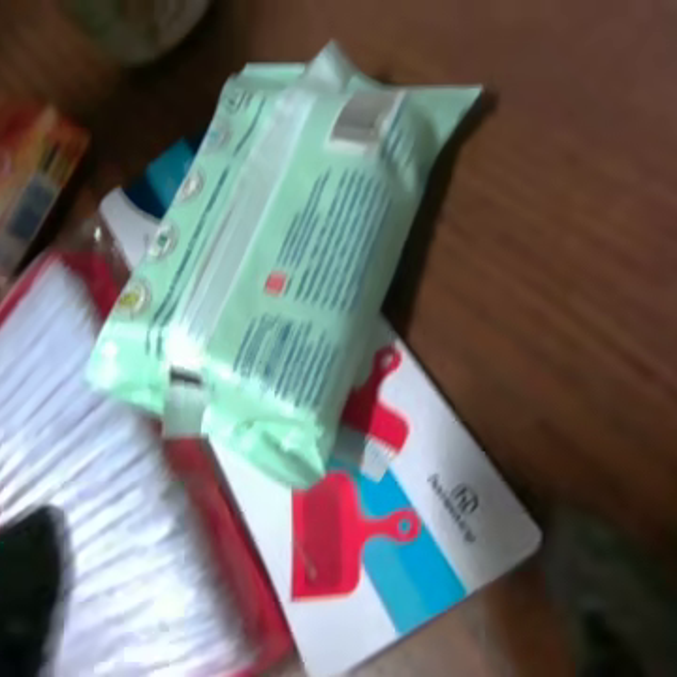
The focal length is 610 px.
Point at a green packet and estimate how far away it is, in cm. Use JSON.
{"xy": [236, 335], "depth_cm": 16.4}
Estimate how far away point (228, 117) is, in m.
0.195
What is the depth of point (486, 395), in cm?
15.9
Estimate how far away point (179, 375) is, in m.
0.170
